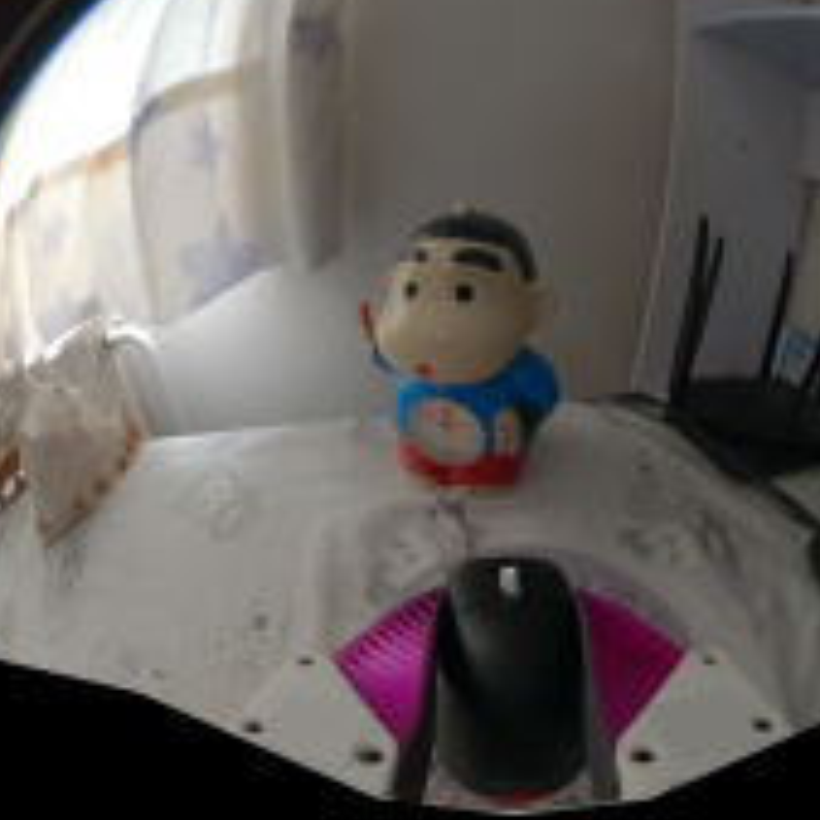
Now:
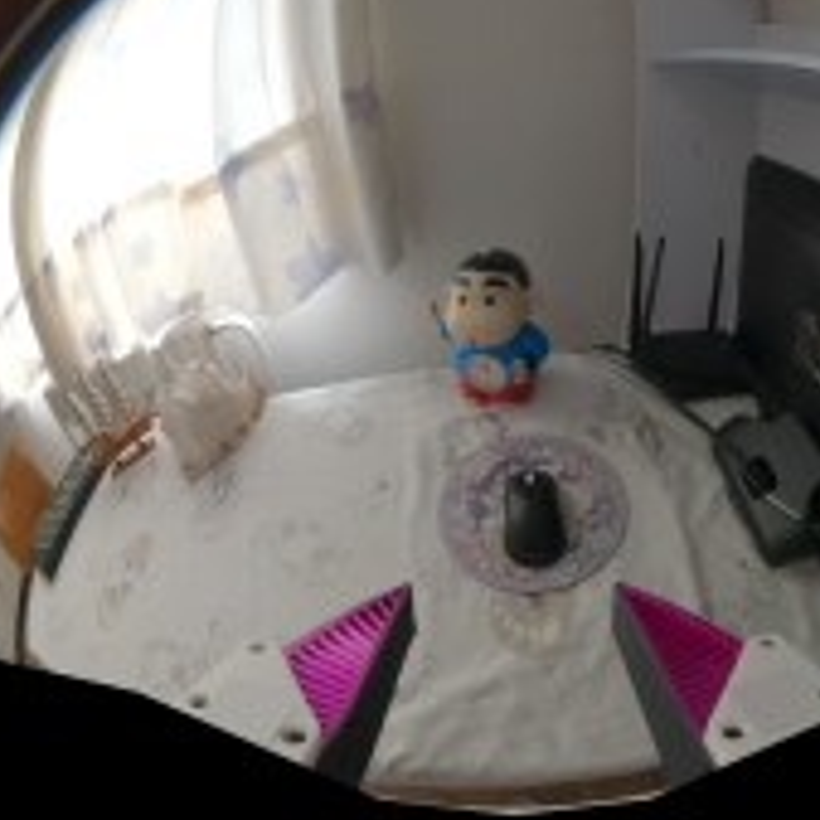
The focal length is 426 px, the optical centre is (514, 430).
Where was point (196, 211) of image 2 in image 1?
[101, 180]
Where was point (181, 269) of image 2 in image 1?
[90, 262]
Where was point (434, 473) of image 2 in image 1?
[346, 612]
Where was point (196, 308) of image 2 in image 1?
[100, 313]
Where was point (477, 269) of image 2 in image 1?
[445, 236]
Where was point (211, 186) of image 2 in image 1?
[121, 149]
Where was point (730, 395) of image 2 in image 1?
[810, 468]
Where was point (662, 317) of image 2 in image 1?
[685, 362]
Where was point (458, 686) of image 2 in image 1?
out of view
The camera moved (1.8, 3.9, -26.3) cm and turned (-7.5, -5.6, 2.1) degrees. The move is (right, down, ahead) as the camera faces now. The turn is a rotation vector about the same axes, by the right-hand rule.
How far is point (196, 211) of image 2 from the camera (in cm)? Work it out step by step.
Same point in image 1: (101, 180)
Lens distortion: too large to triangulate
Depth ≈ 53.0 cm
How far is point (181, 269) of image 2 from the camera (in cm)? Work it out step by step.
Same point in image 1: (90, 262)
Lens distortion: too large to triangulate
Depth ≈ 67.1 cm
